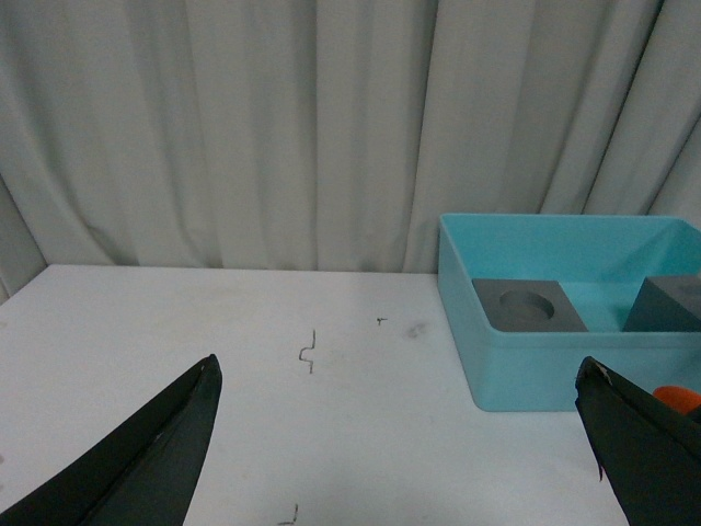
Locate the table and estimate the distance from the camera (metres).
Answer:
[219,318], 0.530 metres

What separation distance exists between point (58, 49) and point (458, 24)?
1.370 ft

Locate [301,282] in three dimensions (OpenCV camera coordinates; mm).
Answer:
(-66, 17, 599)

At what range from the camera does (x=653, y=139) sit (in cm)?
49.8

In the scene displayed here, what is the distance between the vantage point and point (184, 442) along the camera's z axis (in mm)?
83

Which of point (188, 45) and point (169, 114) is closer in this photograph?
point (188, 45)

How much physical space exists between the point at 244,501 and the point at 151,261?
0.40 metres

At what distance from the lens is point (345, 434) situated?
39.3 cm

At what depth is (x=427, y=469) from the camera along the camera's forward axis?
36.4 centimetres

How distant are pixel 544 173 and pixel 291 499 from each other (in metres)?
0.46

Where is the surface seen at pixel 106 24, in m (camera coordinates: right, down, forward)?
(-0.244, -0.245, 0.433)

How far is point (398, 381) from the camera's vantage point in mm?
447

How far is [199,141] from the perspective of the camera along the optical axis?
52.0 cm

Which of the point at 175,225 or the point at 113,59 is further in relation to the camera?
the point at 175,225

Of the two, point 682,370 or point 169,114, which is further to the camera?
point 169,114

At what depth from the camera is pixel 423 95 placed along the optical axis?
0.49m

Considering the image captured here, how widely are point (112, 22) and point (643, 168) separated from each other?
23.98 inches

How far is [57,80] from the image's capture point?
0.48 metres
